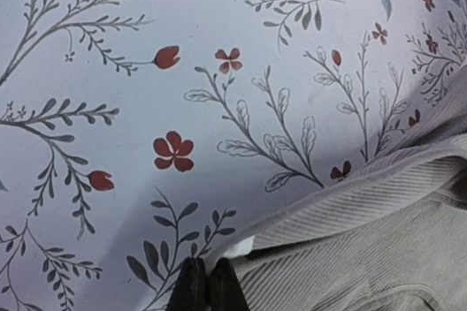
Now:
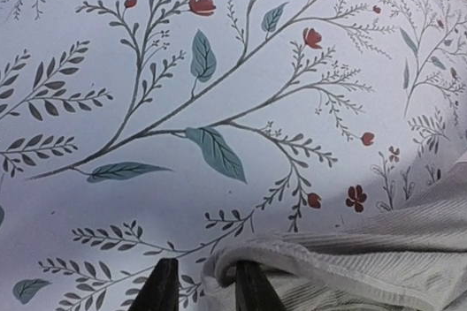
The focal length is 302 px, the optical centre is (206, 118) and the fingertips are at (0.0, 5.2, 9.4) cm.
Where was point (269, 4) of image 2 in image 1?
out of view
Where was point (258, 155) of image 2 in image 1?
[9, 151]
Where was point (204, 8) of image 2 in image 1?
out of view
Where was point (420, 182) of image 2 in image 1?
[301, 82]
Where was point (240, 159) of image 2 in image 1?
out of view
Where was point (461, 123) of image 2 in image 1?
out of view
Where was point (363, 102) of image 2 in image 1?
[145, 10]
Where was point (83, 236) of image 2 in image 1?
out of view
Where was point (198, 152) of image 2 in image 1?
out of view
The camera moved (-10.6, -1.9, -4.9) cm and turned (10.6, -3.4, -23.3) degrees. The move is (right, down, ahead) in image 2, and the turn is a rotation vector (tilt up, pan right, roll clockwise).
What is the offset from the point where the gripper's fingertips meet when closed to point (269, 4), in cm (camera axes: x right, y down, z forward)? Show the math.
Same point in image 1: out of view, so can't triangulate
Depth ≈ 18.4 cm
Right of the camera ≈ 4.1 cm
Down from the camera ≈ -7.4 cm
From the fingertips = (right, down, depth) - fingertips = (4.1, -7.4, 18.4) - (0.0, 5.2, 9.4) = (4.1, -12.6, 9.0) cm
Between the fingers? no
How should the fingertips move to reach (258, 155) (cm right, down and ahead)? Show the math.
Same point in image 1: (9, 151)
Lens distortion: too large to triangulate
Depth ≈ 15.8 cm
Right of the camera = (x - centre x) * depth / focal length = (258 - 206) * 15.8 / 302 = 2.7 cm
Down from the camera = (y - centre y) * depth / focal length = (155 - 118) * 15.8 / 302 = 1.9 cm
From the fingertips = (right, down, depth) - fingertips = (2.7, 1.9, 15.8) - (0.0, 5.2, 9.4) = (2.7, -3.3, 6.4) cm
Between the fingers? no
